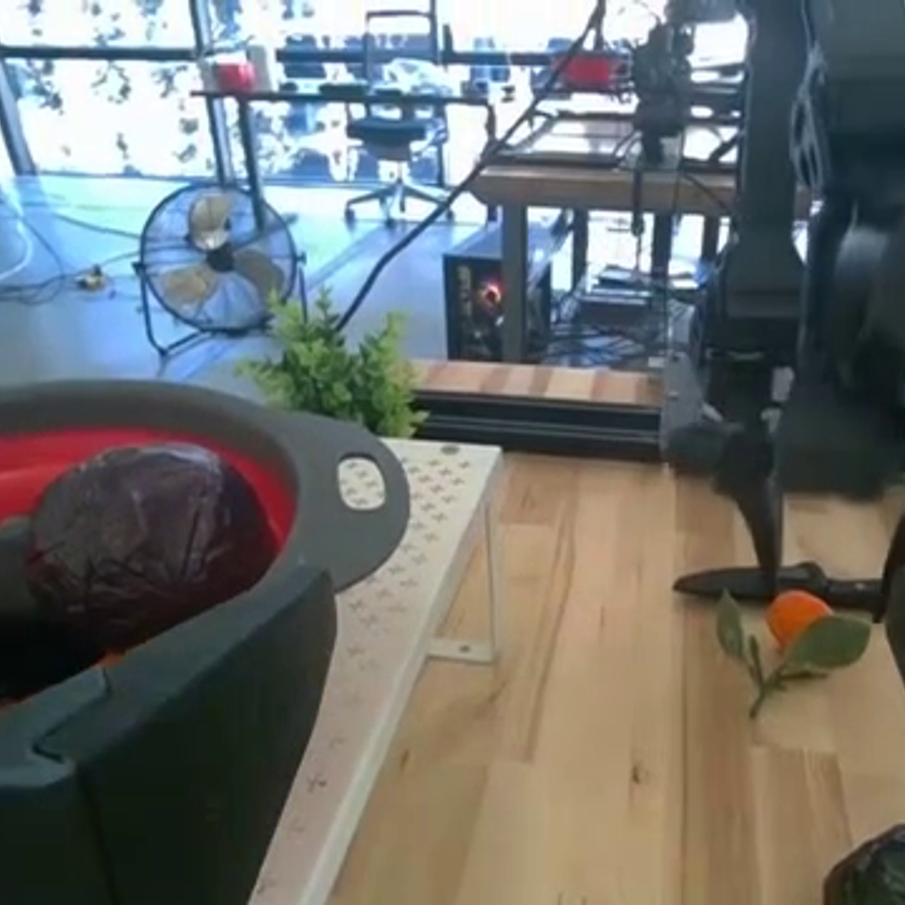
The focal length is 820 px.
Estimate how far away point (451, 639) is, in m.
0.491
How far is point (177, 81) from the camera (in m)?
4.364
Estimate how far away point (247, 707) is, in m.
0.080
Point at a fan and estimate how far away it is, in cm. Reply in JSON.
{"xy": [222, 262], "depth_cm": 300.3}
